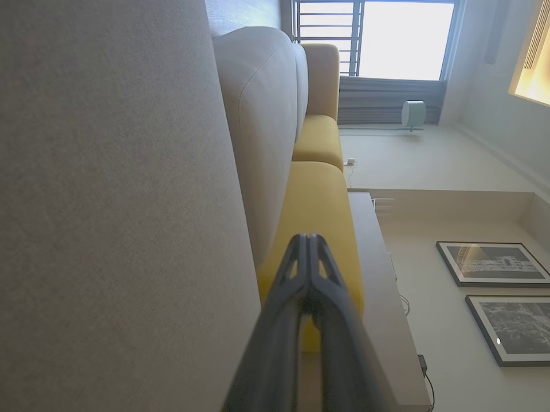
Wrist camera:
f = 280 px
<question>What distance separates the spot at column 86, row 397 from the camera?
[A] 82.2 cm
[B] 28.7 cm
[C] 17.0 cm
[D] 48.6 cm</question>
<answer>[C]</answer>
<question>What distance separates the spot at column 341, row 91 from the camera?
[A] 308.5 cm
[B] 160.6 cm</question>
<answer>[A]</answer>
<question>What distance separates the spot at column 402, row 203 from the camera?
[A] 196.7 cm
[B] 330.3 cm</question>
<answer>[A]</answer>
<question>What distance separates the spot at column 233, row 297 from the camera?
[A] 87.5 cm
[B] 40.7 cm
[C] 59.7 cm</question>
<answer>[B]</answer>
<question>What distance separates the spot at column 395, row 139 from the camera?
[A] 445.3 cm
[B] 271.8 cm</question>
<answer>[B]</answer>
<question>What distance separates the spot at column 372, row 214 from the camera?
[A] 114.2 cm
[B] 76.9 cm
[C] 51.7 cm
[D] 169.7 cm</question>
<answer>[D]</answer>
